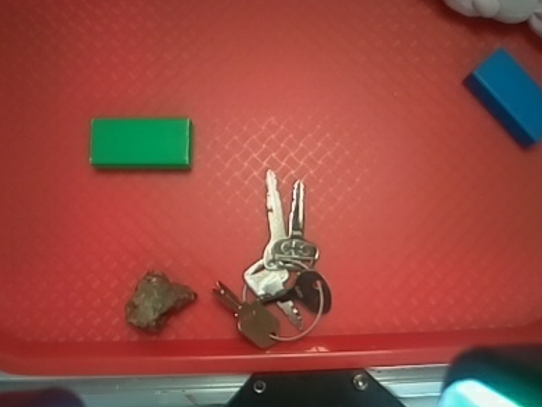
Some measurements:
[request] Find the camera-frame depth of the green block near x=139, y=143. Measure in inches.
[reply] Roughly 11.1 in from the viewpoint.
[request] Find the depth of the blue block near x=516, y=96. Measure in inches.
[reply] Roughly 11.4 in from the viewpoint.
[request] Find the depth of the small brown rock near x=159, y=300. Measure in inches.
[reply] Roughly 10.0 in from the viewpoint.
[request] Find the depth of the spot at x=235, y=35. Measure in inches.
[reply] Roughly 12.1 in from the viewpoint.
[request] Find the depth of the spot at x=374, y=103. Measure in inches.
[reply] Roughly 11.8 in from the viewpoint.
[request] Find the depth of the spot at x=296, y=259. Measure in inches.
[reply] Roughly 11.0 in from the viewpoint.
